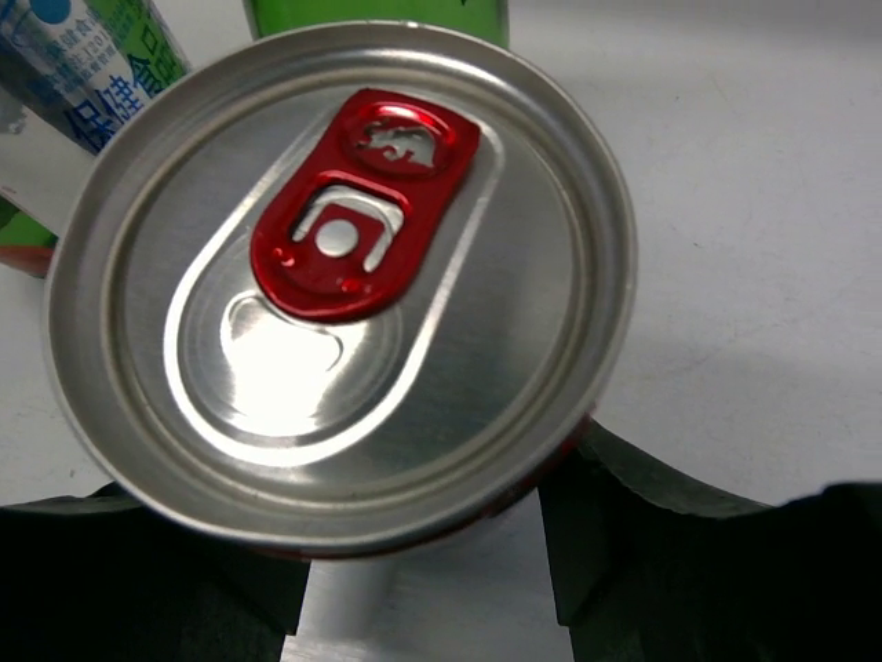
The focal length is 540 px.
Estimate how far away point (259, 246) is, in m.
0.078
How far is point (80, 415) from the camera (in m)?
0.069
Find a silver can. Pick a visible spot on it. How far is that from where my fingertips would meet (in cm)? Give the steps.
Where the fingertips would meet: at (432, 395), depth ≈ 14.9 cm
Silver can: at (341, 290), depth ≈ 7.6 cm
Ahead = object depth - fingertip depth = 7.6 - 14.9 = -7.3 cm
Right of the fingertips ≈ -1.0 cm
Down from the fingertips ≈ -2.4 cm
Straight-line distance = √(ahead² + right² + down²) = √((-7.3)² + (-1.0)² + (-2.4)²) = 7.7 cm
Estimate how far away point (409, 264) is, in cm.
7.8
